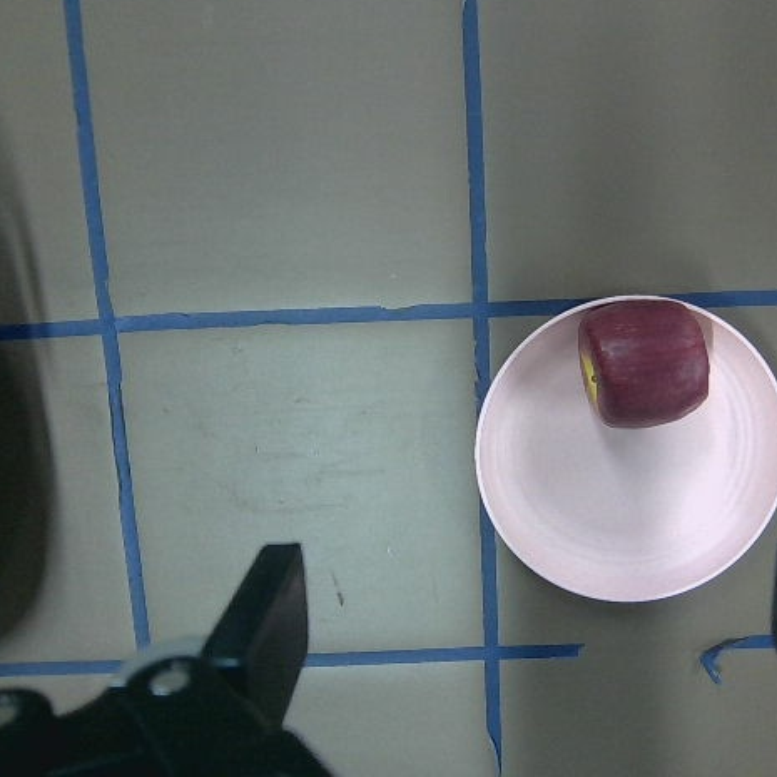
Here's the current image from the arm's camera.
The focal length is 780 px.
Query: If the apple were knocked straight sideways toward the closer of the photo's left and right edges, which edge would it head for, left or right? Format: JSON
Result: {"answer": "right"}
Query: Which half, top or bottom, does the plate @ (614,513) occupy after the frame is given a three-quarter turn clockwise? Format: JSON
Result: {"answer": "top"}
Query: Which direction, right or left, would the apple travel in this view if relocated farther from the gripper on the same side? Format: JSON
Result: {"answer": "right"}
